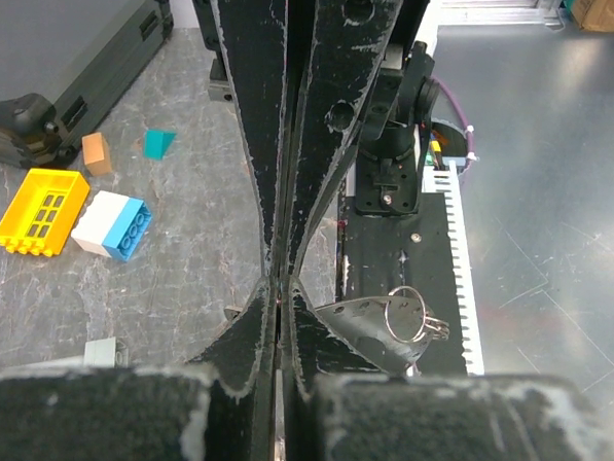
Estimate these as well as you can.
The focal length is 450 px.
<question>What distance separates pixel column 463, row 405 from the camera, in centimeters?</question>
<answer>about 3.3 centimeters</answer>
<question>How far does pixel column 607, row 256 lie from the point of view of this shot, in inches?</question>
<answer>about 18.2 inches</answer>
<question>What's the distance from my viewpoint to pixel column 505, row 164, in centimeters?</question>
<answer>about 53.2 centimeters</answer>
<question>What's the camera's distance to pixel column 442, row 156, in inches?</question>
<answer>about 21.4 inches</answer>
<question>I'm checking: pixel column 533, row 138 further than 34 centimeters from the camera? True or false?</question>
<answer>true</answer>
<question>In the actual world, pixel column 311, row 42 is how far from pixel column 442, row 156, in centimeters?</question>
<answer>about 44.9 centimeters</answer>
